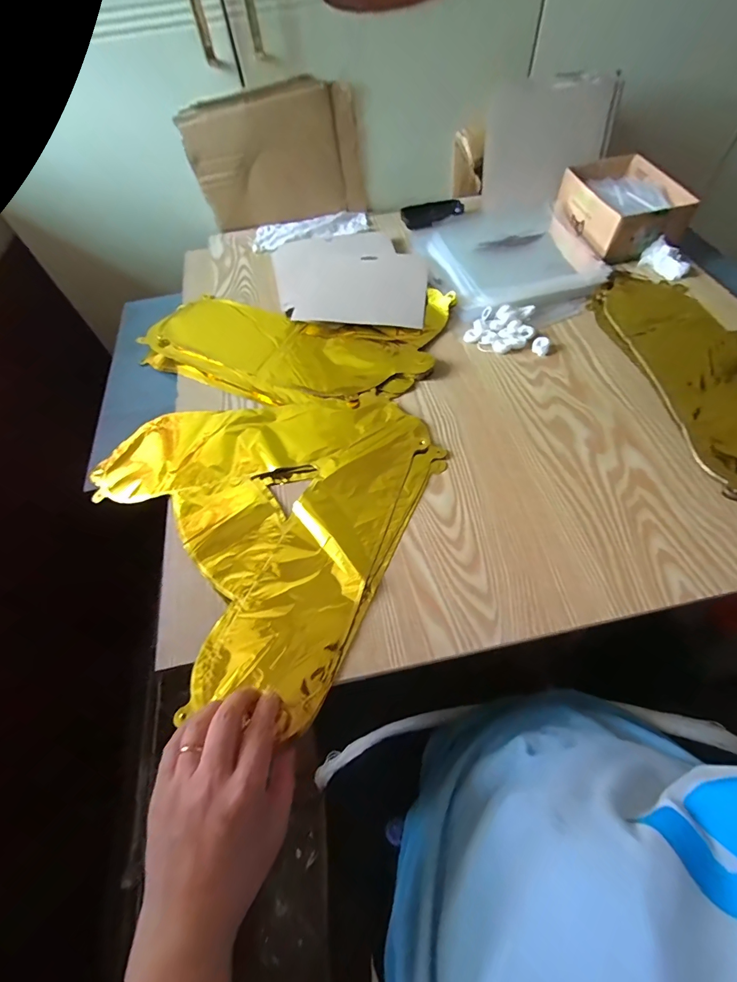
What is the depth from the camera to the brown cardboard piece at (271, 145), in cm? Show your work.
Edges: (187, 159), (359, 131)
Physical size parallel to the image plane ≈ 30.0 cm
Apparent size = √((359 - 187)² + (159 - 131)²) = 174 px
Focal length ≈ 400 px
Depth = focal length · physical size / apparent size = 400 · 30.0 / 174 = 69.0 cm
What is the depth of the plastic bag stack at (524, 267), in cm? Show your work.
Edges: (429, 276), (610, 268)
Physical size parallel to the image plane ≈ 28.6 cm
Apparent size = √((610 - 429)² + (276 - 268)²) = 181 px
Depth = focal length · physical size / apparent size = 400 · 28.6 / 181 = 63.2 cm
